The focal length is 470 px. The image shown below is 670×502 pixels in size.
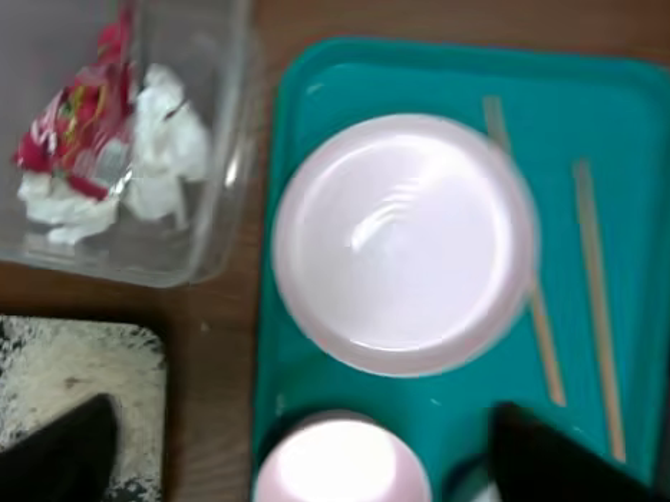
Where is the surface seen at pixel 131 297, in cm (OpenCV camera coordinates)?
(-15.3, 3.5, 34.0)

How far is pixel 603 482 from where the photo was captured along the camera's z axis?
0.064 m

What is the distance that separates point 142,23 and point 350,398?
1.005 feet

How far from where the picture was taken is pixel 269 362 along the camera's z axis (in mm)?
348

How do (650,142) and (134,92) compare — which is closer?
(134,92)

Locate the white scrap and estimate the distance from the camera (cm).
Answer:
[154,154], 30.1 cm

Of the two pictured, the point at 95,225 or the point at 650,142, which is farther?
the point at 650,142

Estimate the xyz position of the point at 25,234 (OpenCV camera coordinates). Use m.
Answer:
(-0.228, -0.012, 0.327)

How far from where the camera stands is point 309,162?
32.2 centimetres

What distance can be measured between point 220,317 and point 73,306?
0.360ft

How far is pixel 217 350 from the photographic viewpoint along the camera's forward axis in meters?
0.349

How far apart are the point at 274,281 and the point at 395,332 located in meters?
0.098

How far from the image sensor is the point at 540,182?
0.362 meters

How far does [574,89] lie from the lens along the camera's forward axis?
35.8 cm

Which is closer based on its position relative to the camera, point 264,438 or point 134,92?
point 134,92

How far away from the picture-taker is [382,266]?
35.1 cm

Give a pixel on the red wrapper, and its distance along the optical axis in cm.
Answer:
(76, 115), 26.1 cm

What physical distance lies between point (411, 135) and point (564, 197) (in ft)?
0.430

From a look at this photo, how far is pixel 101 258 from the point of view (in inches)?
13.12
